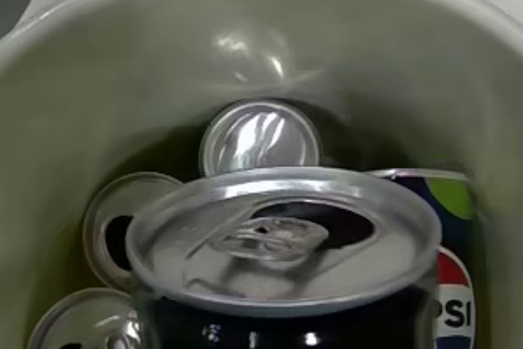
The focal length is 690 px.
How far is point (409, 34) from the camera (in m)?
0.198
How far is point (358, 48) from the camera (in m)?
0.225
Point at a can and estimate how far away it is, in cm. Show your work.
Pixel: (106, 223)
Edge pixels: (96, 276), (144, 172)
Size in the image = sqrt((144 - 96)^2 + (276 - 172)^2) = 115 px
Actual size ≈ 4.6 cm
Distance from the camera = focal length * actual size / size in the image = 690 * 4.6 / 115 = 27.6 cm
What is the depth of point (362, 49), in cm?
22.4
